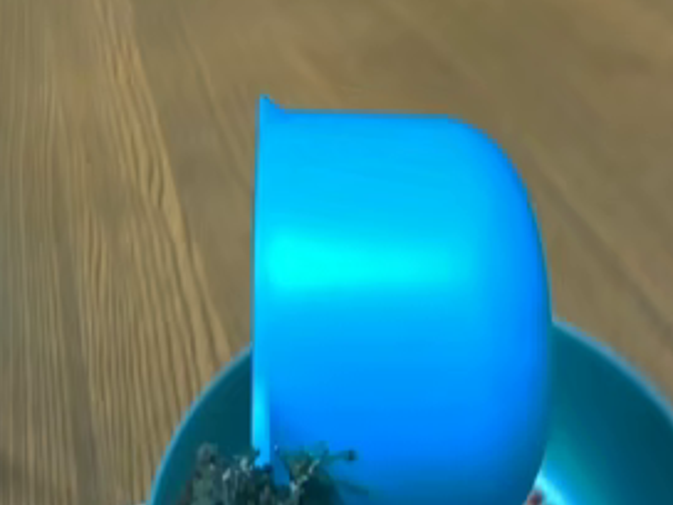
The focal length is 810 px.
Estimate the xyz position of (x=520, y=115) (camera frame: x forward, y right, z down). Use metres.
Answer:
(0.523, 0.118, -0.089)

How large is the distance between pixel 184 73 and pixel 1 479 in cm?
32.9

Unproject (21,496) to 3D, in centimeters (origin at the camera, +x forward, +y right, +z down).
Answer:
(36.0, -14.3, 11.0)

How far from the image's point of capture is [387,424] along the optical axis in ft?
0.35

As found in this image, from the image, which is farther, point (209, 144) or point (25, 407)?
point (209, 144)

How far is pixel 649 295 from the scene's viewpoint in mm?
416

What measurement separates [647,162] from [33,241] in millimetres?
369

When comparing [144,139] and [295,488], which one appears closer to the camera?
[295,488]

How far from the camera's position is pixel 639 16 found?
23.34 inches

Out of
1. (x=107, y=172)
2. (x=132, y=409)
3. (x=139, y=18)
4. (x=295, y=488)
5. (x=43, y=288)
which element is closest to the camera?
(x=295, y=488)

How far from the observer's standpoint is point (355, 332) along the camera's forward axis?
105mm

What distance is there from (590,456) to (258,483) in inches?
8.98

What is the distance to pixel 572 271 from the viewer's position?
0.43 metres

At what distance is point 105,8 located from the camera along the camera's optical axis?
2.185ft

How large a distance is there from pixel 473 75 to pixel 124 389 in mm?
320

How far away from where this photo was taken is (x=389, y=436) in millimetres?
106

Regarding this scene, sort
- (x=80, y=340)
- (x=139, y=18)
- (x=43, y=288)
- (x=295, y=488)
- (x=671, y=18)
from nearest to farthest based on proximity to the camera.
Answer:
1. (x=295, y=488)
2. (x=80, y=340)
3. (x=43, y=288)
4. (x=671, y=18)
5. (x=139, y=18)

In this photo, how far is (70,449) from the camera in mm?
376

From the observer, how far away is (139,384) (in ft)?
1.30

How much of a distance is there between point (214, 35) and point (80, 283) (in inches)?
10.30

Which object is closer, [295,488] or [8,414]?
[295,488]

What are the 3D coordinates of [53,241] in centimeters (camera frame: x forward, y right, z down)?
(47.3, -17.1, -0.7)
